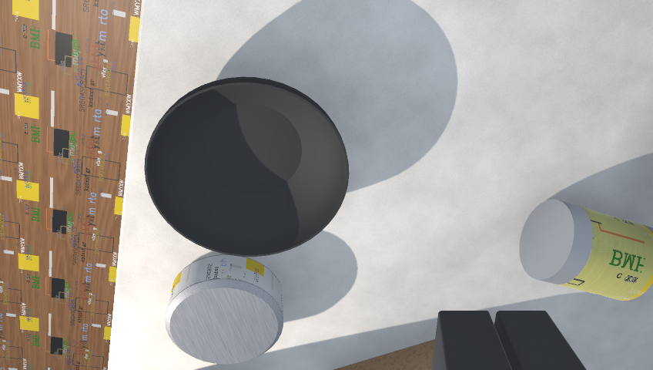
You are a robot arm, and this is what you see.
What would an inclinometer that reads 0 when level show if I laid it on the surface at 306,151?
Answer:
27 deg
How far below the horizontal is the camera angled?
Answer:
58 deg
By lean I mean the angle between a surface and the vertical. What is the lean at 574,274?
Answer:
80 deg
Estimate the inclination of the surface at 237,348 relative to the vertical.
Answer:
90 deg
